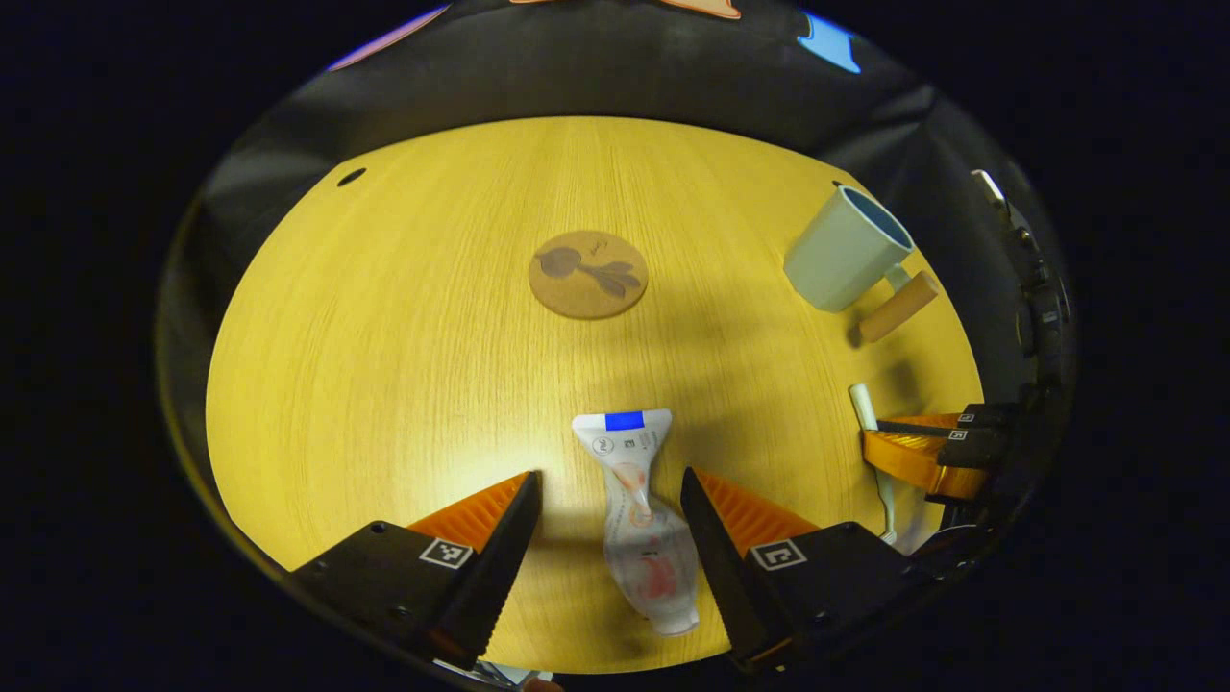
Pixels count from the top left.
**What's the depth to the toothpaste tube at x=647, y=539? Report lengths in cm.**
12.5 cm

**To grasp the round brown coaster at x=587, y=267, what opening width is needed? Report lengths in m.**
0.084 m

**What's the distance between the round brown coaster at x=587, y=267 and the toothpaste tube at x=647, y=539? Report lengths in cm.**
19.7 cm

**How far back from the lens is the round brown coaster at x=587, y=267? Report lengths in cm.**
21.2 cm

